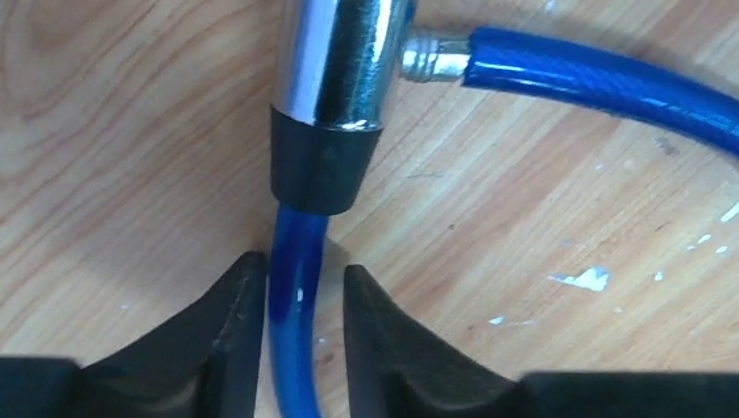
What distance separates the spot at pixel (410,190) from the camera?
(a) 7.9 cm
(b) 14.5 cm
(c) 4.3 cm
b
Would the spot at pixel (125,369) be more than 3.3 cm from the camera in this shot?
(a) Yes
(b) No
a
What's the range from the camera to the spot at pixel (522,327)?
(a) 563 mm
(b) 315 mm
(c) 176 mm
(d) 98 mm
c
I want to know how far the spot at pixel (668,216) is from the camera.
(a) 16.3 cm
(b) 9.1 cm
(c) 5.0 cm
a
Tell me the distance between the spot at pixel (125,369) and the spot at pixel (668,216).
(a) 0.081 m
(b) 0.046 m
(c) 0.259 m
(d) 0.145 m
d
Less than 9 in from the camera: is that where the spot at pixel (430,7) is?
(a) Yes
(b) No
a
